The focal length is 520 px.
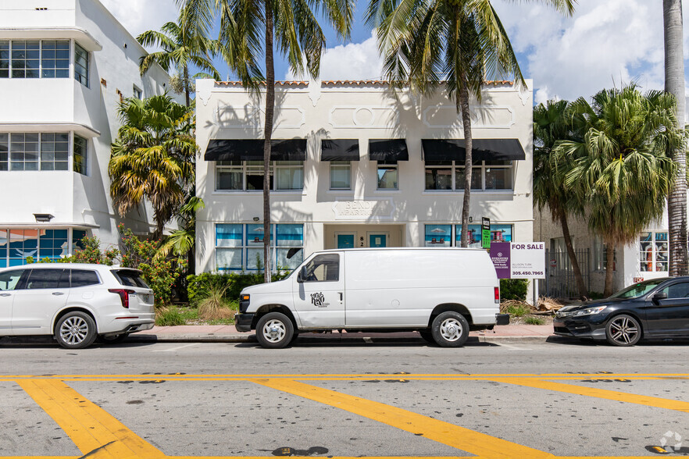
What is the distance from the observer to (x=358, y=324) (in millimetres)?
10633

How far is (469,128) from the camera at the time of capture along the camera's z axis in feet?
50.7

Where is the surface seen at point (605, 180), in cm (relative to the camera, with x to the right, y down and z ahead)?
(747, -140, 1488)

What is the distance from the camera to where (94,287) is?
10.8 metres

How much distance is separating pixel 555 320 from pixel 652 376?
13.1ft

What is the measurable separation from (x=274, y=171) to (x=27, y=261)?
808 cm

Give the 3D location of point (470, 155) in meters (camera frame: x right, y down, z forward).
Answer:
(3.77, -2.20, 15.53)

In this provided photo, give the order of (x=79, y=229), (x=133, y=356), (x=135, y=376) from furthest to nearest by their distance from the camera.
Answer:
(x=79, y=229) > (x=133, y=356) > (x=135, y=376)

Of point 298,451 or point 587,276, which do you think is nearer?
point 298,451

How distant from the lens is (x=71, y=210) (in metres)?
16.3

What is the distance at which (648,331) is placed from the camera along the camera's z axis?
10.9 meters

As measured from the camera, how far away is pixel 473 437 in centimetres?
505

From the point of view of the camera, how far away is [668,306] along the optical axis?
1092 centimetres

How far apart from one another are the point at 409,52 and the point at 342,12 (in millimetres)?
2303

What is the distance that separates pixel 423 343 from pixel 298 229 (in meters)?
7.64

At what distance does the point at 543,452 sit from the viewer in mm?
4652

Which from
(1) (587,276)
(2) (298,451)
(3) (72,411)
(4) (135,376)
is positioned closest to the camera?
(2) (298,451)

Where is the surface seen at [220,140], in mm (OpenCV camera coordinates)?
(-4264, -3081, 17922)

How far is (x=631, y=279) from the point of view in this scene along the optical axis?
58.0 feet

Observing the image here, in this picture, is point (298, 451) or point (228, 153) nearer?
point (298, 451)

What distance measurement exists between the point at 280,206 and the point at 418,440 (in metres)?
13.6

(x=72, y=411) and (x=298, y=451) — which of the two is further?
(x=72, y=411)

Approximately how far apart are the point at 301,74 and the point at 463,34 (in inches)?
196
